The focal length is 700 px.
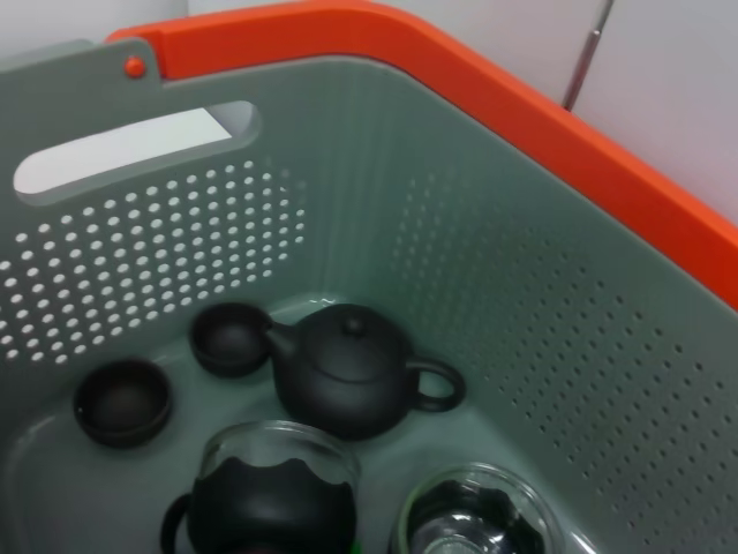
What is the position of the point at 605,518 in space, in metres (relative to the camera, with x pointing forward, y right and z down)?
(0.355, 0.116, 0.121)

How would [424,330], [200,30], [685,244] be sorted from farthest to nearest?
[424,330], [200,30], [685,244]

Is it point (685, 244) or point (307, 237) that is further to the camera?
point (307, 237)

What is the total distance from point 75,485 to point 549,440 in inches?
9.45

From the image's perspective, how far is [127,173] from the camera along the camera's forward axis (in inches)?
13.16

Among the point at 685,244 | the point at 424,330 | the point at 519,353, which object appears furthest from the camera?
the point at 424,330

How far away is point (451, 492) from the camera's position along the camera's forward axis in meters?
0.352

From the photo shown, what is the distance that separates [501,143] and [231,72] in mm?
129

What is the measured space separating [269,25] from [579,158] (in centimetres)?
15.3

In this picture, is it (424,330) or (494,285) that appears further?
(424,330)

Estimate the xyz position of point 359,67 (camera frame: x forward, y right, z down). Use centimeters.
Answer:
(35.1, -0.8, -10.6)

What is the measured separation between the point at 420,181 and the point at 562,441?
0.152m

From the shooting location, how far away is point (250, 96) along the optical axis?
0.339 meters

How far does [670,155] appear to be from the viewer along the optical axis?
293 mm

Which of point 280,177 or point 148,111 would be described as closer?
point 148,111

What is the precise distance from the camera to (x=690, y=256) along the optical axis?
0.877ft

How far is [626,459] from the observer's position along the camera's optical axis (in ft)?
1.083

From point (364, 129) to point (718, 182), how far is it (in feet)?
0.571

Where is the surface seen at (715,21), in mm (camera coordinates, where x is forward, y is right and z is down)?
(260, 125, -95)

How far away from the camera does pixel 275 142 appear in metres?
0.365

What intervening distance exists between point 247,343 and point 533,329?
0.163m

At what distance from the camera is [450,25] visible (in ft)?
1.197

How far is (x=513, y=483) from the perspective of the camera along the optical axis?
1.186ft
